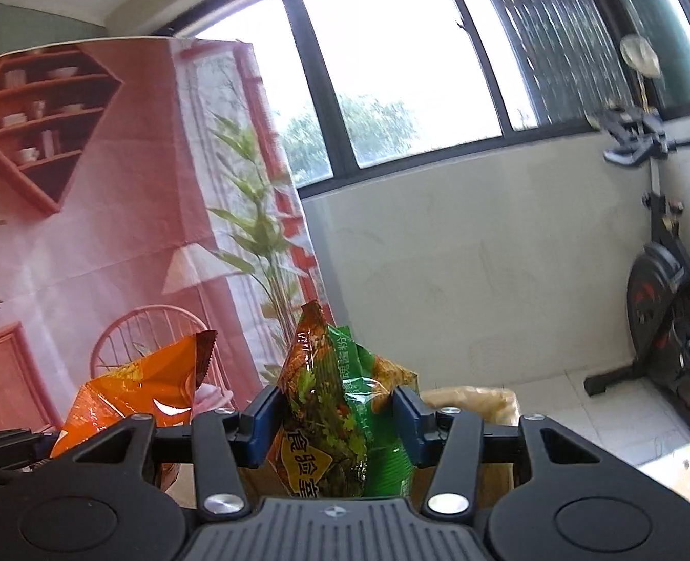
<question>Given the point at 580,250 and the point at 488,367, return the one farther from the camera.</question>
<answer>the point at 488,367</answer>
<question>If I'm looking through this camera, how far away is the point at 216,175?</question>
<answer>roughly 1.17 m</answer>
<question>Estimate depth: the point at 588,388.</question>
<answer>roughly 1.27 m</answer>
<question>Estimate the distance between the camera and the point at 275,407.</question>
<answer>roughly 0.12 m</answer>
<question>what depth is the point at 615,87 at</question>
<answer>roughly 1.26 m</answer>
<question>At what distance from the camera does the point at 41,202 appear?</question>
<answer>roughly 0.76 m</answer>
